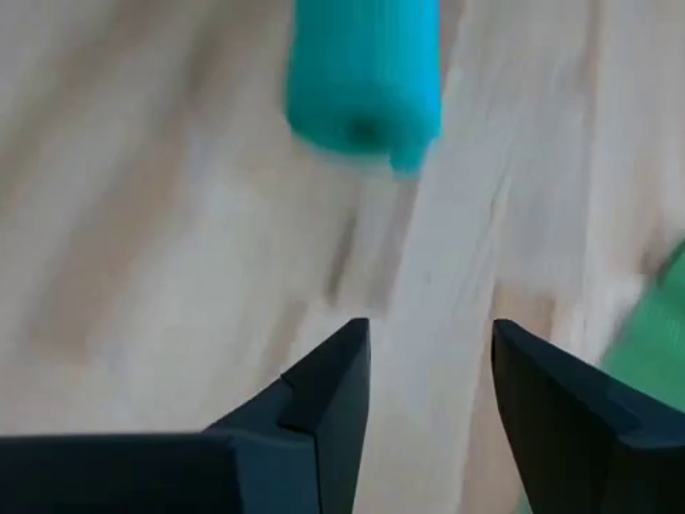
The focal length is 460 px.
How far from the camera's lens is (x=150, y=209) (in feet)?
0.66

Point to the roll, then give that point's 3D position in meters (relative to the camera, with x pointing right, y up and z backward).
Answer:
(361,69), at (0.006, 0.053, -0.130)

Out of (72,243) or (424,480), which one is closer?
(424,480)

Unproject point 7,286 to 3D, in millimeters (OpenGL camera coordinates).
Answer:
(-124, -11, -185)

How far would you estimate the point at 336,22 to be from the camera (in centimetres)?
13.5

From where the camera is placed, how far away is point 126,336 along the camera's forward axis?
0.18m

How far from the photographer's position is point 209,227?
201 mm

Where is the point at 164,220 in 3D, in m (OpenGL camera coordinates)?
(-0.073, 0.015, -0.200)

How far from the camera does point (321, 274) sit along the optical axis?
0.648 feet

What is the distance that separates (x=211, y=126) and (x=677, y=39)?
293 mm

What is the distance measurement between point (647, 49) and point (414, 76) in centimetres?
23.2

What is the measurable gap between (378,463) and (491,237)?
0.11 metres

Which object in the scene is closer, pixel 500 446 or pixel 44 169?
pixel 500 446

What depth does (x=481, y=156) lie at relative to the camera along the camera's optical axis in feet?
0.74

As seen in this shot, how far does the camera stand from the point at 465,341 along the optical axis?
7.55 inches

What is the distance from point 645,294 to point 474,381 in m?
0.10

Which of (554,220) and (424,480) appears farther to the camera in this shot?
(554,220)

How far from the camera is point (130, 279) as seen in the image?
7.48 inches
